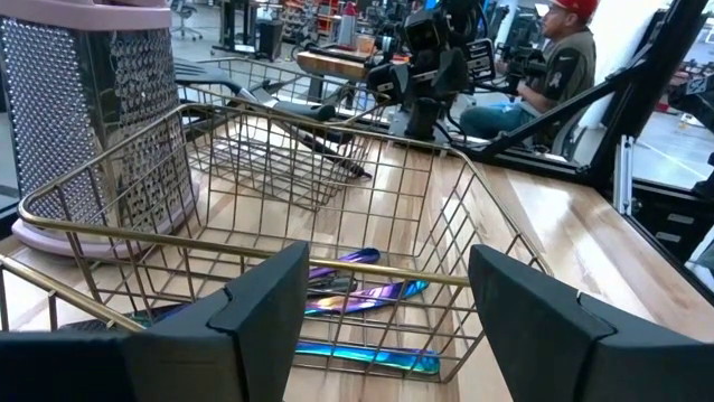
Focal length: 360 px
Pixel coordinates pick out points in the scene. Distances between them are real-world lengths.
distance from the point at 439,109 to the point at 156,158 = 21.0 inches
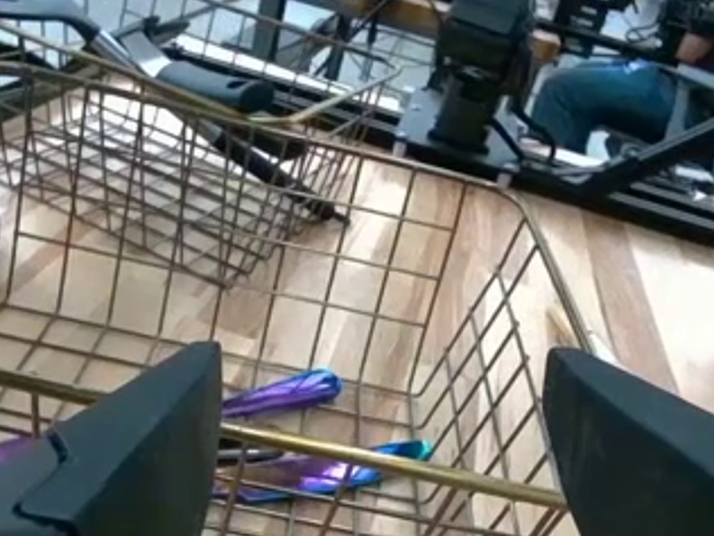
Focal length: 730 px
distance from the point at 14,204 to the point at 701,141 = 24.1 inches
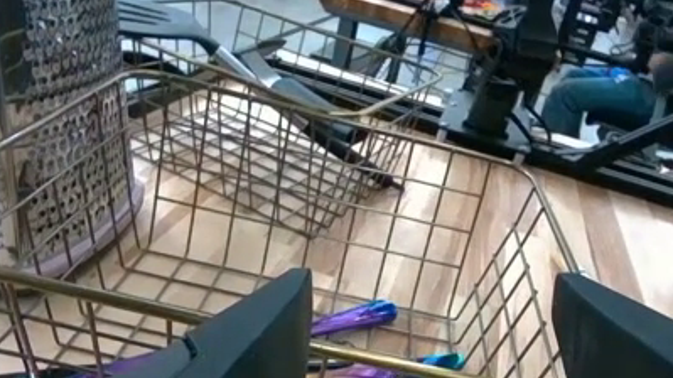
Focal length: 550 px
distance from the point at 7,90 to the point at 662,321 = 12.7 inches
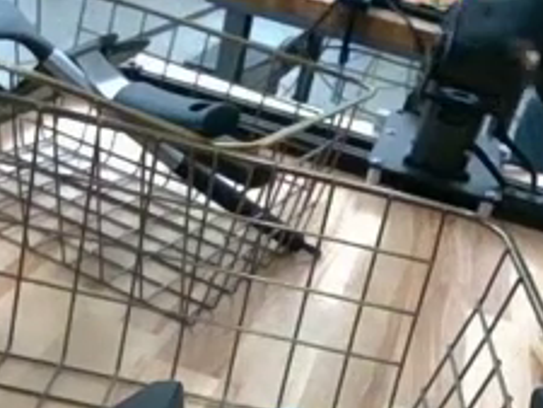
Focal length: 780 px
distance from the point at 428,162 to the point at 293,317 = 11.7 inches
